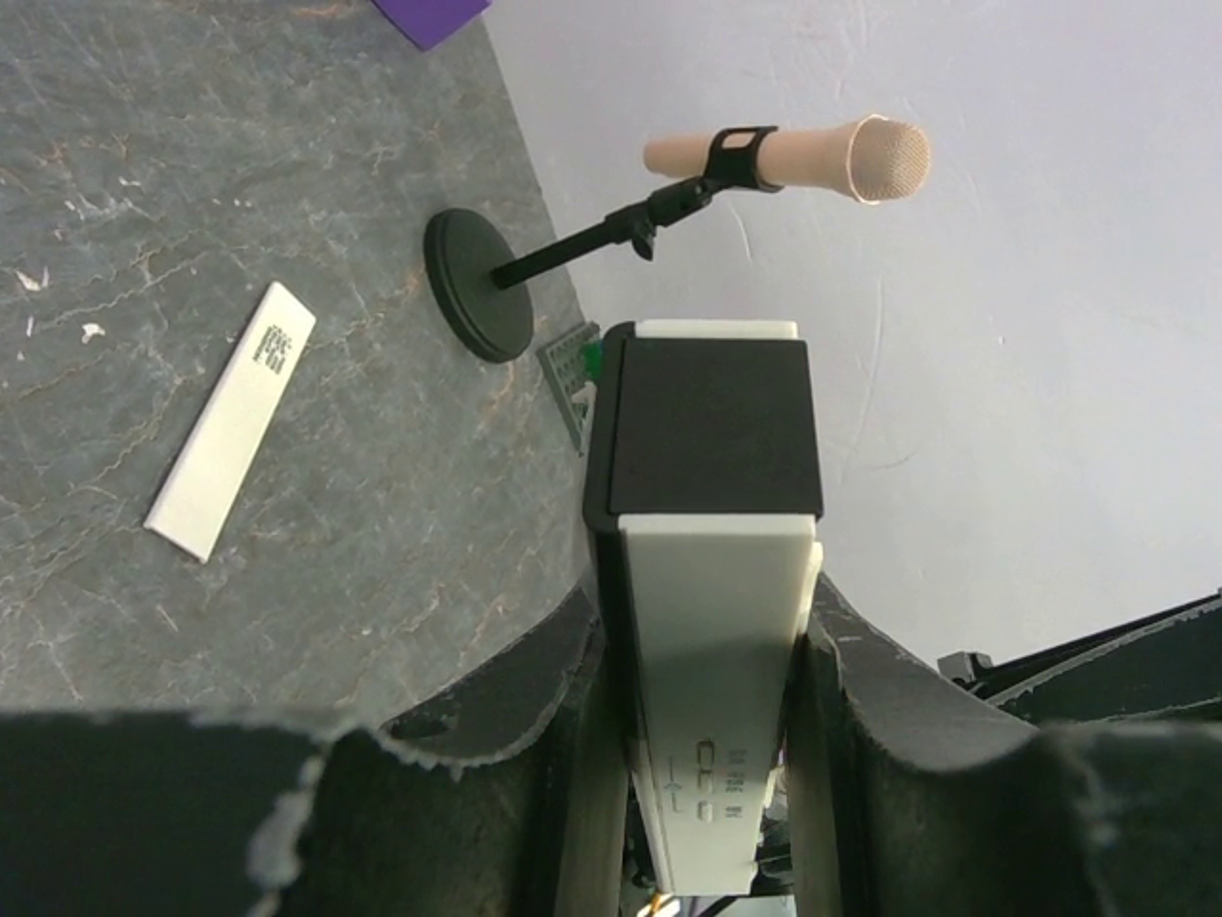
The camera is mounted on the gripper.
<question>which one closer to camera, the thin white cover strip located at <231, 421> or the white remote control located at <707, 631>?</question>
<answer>the white remote control</answer>
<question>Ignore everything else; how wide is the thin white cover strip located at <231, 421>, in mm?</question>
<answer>27 mm</answer>
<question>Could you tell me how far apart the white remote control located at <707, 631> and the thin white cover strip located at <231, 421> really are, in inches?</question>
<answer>13.8 in</answer>
